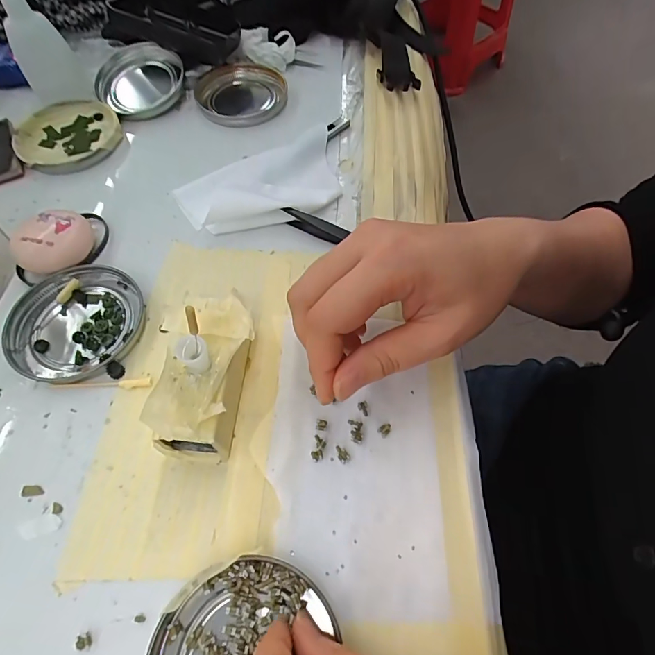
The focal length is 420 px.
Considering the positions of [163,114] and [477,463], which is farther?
[163,114]

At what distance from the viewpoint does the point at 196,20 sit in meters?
0.379

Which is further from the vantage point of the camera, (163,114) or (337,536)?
(163,114)

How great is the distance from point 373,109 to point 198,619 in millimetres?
366

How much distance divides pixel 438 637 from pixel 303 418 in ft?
0.375

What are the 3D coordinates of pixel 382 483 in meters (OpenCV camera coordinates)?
(0.028, 0.079, 0.213)

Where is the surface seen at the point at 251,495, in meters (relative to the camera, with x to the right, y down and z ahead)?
(-0.038, 0.085, 0.211)

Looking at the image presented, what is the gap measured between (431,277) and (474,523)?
0.124 m

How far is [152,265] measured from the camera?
0.285 metres

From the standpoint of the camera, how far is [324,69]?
39.2 centimetres

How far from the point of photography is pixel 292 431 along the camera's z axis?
22.6 cm

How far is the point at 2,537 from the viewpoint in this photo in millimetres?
203

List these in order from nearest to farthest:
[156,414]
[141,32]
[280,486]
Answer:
[156,414] → [280,486] → [141,32]

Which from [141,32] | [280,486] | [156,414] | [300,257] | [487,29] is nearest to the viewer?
[156,414]

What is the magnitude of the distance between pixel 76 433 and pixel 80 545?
2.26 inches

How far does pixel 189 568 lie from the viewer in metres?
0.195

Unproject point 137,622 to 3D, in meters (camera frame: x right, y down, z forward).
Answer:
(-0.084, 0.130, 0.185)

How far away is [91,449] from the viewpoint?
0.223 m

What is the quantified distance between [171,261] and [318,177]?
12.7cm

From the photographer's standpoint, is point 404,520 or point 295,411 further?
point 295,411

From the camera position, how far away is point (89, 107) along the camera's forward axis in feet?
1.172

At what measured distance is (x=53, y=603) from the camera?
18.9cm

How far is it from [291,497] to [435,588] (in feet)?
0.254
